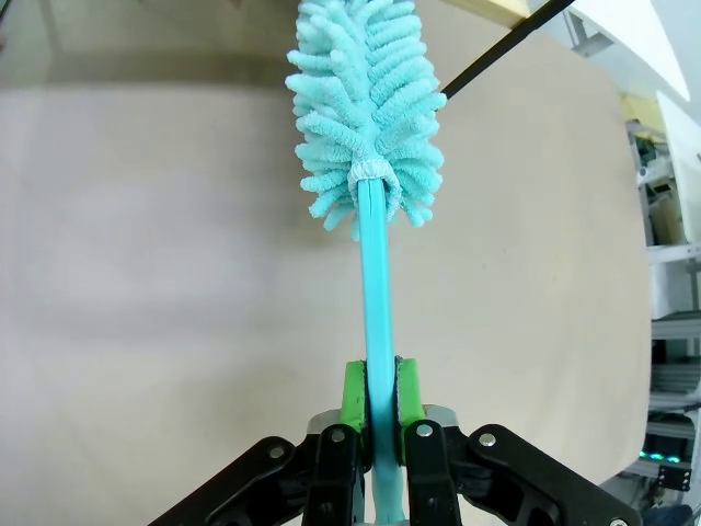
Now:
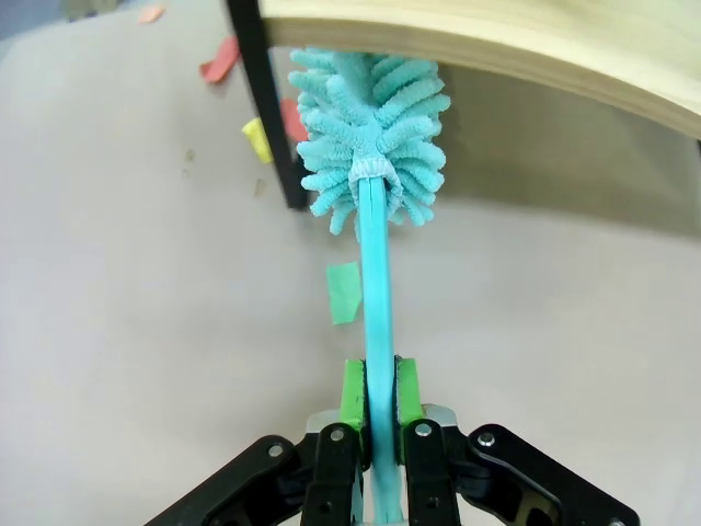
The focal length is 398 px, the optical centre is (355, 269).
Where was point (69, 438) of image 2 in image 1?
out of view
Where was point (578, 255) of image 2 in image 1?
[169, 114]
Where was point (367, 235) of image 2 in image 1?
moved
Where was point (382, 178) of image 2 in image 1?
moved
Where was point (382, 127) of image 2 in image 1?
moved
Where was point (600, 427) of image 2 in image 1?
[192, 286]
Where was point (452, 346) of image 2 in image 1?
[36, 202]
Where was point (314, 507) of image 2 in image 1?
on the gripper
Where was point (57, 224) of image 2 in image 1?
out of view
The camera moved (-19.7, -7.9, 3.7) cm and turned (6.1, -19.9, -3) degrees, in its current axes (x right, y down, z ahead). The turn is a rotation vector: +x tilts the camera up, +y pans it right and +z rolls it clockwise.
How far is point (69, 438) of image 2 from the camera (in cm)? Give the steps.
In image 1: out of view, so can't triangulate
Estimated depth ≈ 21.7 cm
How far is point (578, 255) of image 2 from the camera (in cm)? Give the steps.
In image 1: (169, 114)
Lens distortion: too large to triangulate
Estimated depth ≈ 25.9 cm
